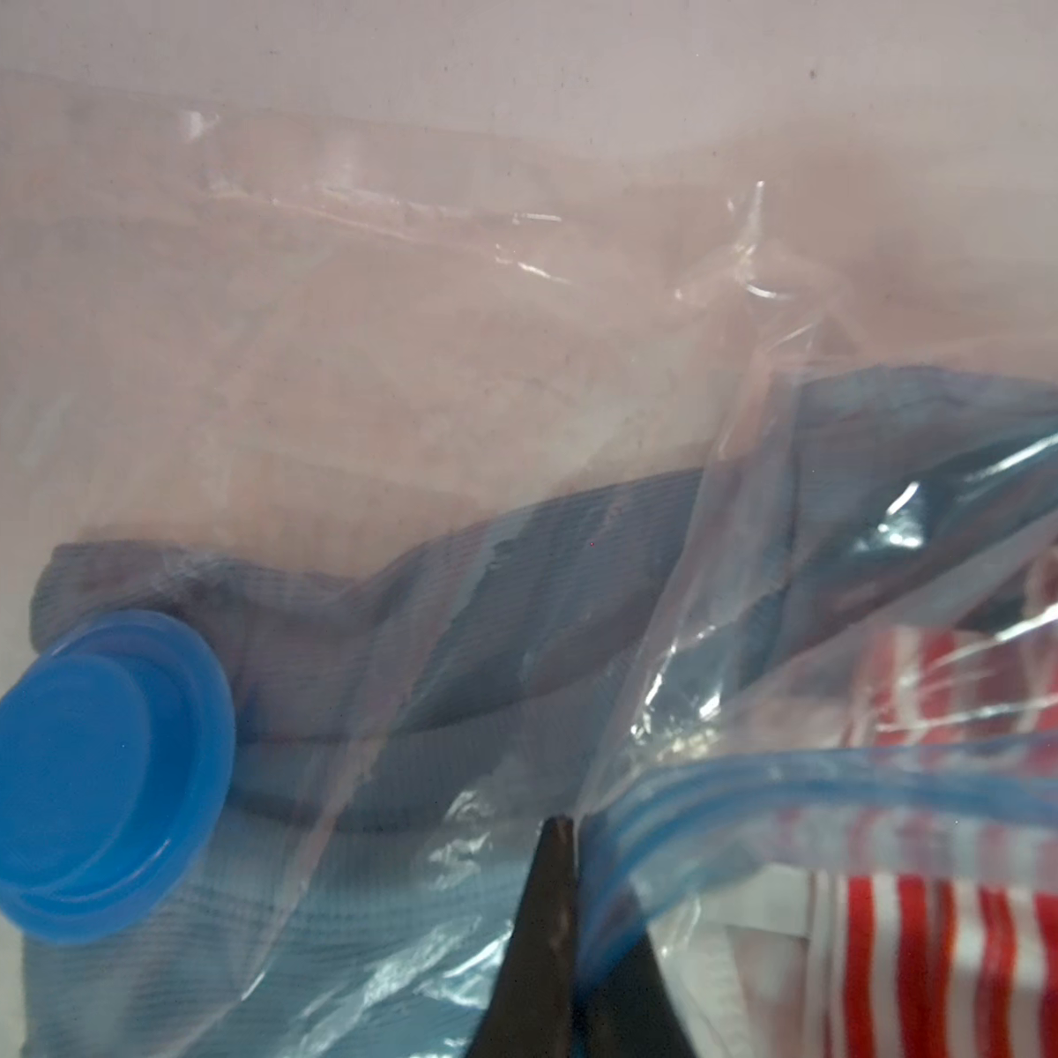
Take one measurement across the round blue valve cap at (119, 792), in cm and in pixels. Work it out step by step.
Physical size: about 4.3 cm
Endpoints: (8, 691), (194, 859)
Size in pixels = sqrt((194 - 8)^2 + (859 - 691)^2) = 251 px
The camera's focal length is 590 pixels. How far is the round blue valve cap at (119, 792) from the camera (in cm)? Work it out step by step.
Distance = focal length * physical size / size in pixels = 590 * 4.3 / 251 = 10.1 cm
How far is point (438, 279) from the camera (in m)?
0.139
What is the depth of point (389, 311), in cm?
13.8
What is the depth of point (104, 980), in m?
0.128
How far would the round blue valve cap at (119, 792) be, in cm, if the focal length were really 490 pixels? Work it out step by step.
Distance = focal length * physical size / size in pixels = 490 * 4.3 / 251 = 8.4 cm
